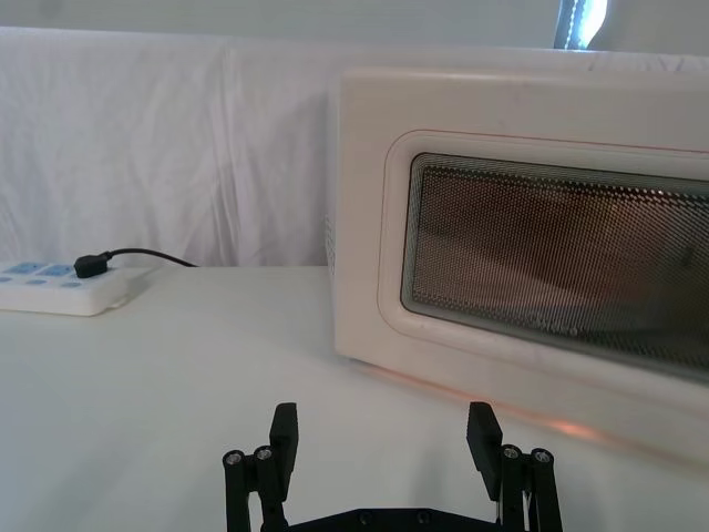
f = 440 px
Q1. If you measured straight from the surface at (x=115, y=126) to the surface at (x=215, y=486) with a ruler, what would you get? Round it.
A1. 52cm

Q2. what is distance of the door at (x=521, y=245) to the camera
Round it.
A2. 30cm

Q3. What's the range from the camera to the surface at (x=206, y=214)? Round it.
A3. 66cm

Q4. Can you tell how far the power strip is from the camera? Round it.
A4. 46cm

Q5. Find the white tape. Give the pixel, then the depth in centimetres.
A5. Can't see any white tape

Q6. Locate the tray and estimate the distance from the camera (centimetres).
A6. No tray in view

